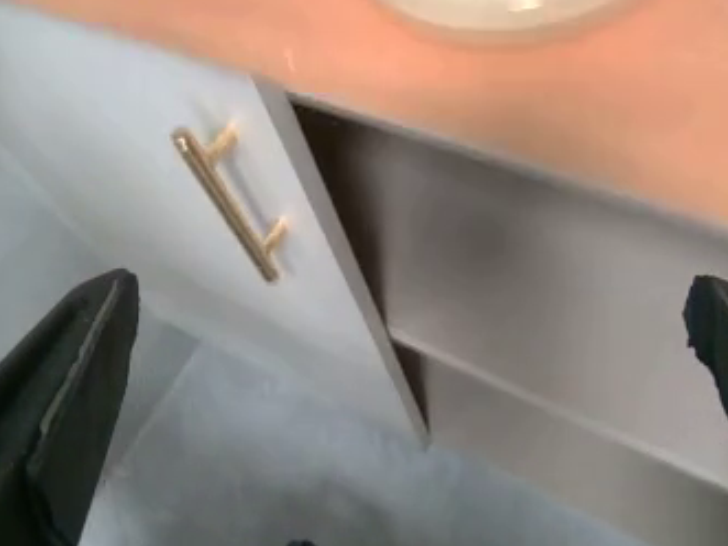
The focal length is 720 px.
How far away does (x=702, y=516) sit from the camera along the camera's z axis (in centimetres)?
69.8

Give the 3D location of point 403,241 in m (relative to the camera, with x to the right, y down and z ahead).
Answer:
(0.036, -0.027, 0.639)

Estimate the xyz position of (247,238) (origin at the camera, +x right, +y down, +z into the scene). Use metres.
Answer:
(-0.077, -0.022, 0.482)

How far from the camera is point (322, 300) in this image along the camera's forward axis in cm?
57.9

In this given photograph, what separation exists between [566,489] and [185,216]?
18.95 inches

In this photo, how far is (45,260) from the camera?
794 millimetres

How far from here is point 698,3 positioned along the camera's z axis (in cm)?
24.3

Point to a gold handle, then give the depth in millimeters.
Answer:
[229, 203], 452 millimeters

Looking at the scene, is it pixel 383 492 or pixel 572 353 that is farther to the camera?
pixel 383 492

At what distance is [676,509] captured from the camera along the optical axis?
0.707 meters

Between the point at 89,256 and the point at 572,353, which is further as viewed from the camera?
the point at 89,256

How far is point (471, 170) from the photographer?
65.8 cm

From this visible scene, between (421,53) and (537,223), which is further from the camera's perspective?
(537,223)

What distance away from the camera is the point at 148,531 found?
1011mm

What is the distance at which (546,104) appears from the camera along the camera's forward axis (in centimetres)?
23.1

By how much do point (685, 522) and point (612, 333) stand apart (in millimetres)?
279

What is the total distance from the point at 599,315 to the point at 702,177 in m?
0.375

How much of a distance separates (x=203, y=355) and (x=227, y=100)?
2.557 feet
